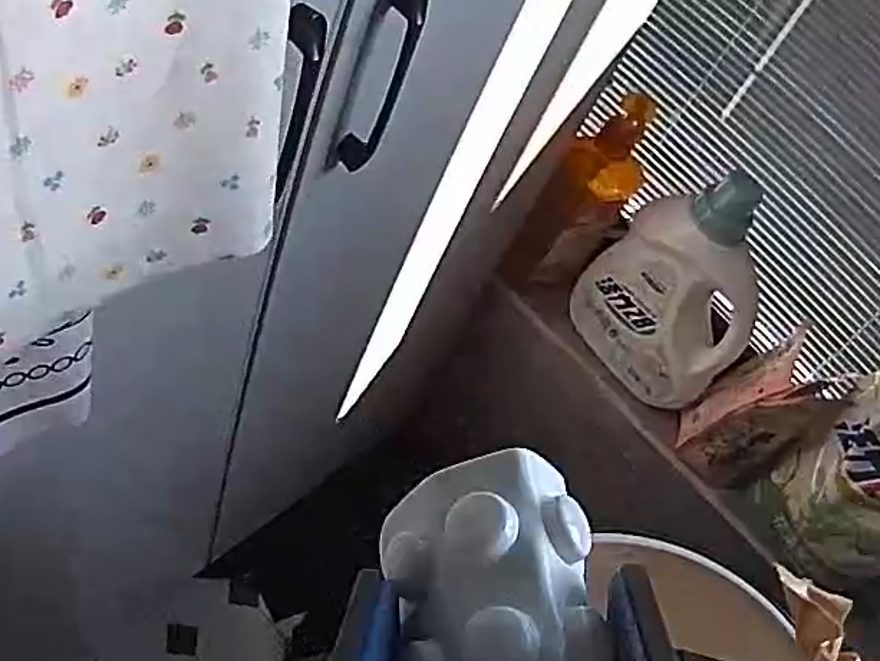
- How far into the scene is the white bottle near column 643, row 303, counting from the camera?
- 818 millimetres from the camera.
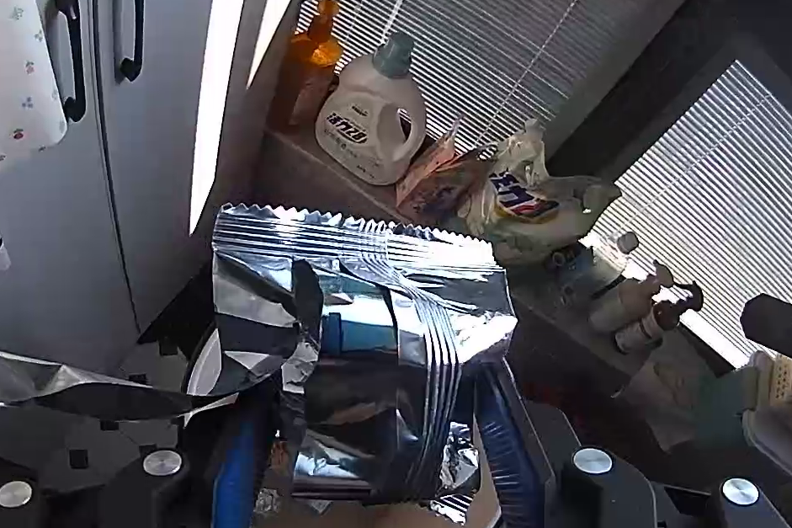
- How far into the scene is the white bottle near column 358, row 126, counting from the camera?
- 777 millimetres from the camera.
